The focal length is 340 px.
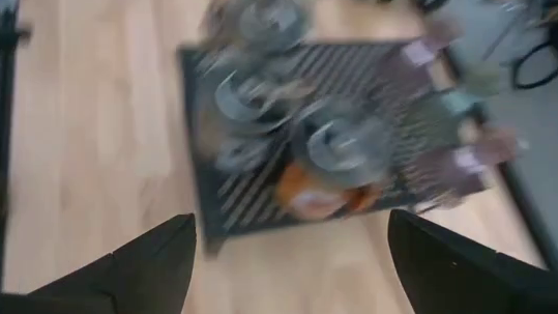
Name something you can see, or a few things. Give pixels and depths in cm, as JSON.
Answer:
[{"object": "tray", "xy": [236, 217], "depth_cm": 30.4}]

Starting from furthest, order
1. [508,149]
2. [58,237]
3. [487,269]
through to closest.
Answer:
[58,237], [508,149], [487,269]

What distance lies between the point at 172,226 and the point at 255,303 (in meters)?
0.351

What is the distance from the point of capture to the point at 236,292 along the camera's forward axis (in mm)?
403

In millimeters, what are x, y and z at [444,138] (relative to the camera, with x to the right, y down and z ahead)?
(187, -21, 387)

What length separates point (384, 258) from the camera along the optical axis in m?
0.469

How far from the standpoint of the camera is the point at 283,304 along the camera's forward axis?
1.348ft

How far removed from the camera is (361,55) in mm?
429

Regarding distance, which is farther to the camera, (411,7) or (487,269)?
(411,7)

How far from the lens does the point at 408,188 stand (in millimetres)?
363

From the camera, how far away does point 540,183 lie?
5.682 ft

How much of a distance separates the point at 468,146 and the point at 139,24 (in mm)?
500

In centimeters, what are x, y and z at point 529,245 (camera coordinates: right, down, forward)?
(39.5, 13.9, 53.7)

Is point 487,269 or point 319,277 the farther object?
point 319,277

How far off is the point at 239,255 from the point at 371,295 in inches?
7.20

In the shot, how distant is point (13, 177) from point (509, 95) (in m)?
2.282

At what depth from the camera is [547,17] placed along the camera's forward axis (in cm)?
222.6

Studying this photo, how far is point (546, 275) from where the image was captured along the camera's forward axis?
0.215 feet
